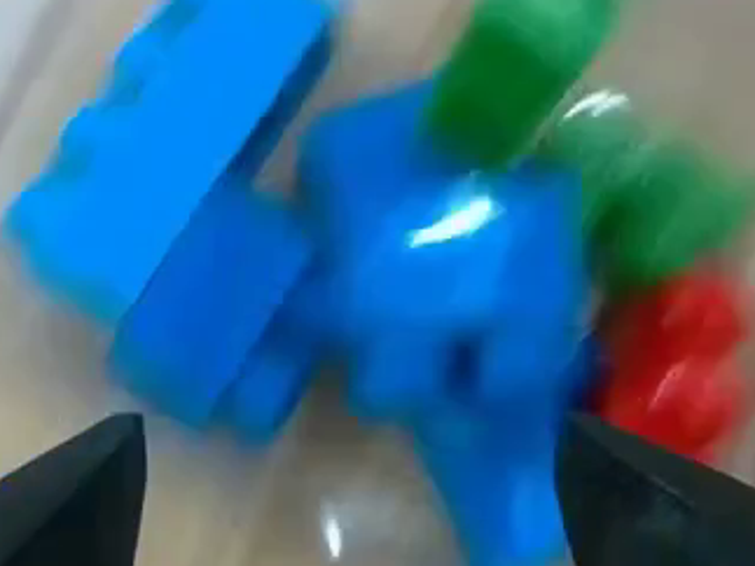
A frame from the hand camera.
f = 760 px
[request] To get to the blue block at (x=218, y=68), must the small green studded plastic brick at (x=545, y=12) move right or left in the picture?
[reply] left
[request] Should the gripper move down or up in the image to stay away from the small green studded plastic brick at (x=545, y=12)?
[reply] down
